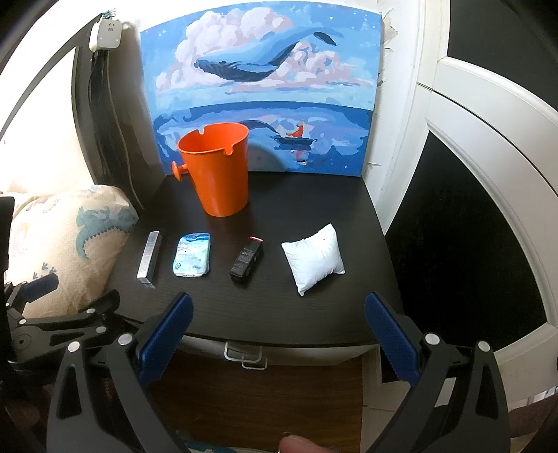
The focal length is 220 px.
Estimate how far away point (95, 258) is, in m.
0.29
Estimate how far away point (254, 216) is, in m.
0.40
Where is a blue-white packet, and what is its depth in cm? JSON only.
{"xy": [192, 250], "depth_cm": 33.0}
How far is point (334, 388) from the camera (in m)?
0.57
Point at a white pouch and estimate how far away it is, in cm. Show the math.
Location: (314, 257)
Edges: (291, 269), (339, 250)
Apparent span = √((339 − 291)² + (269 − 250)²) = 52 px
Real span ≈ 7.1 cm
Depth = focal length × real span / apparent span = 220 × 7.1 / 52 = 30.0 cm
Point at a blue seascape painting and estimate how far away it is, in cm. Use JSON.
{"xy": [291, 71], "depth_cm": 32.1}
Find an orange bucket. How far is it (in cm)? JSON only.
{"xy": [213, 154], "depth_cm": 28.3}
